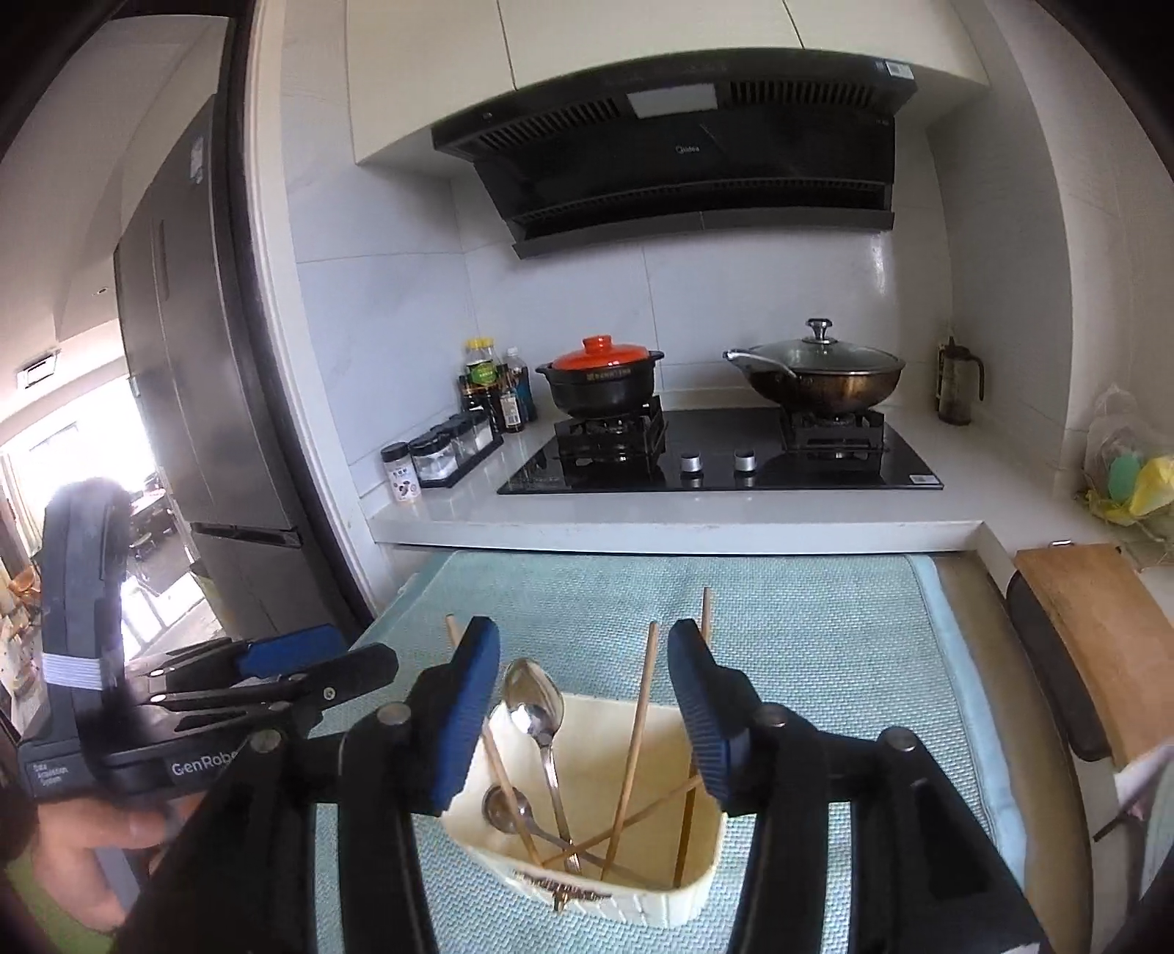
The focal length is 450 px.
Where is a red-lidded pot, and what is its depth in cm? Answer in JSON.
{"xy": [599, 375], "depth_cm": 72.5}
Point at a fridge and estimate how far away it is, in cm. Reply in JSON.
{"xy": [199, 412], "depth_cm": 73.6}
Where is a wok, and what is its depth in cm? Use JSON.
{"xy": [815, 375], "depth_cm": 56.8}
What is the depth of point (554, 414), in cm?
110.7
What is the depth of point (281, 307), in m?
0.538
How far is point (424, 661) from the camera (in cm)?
47.8
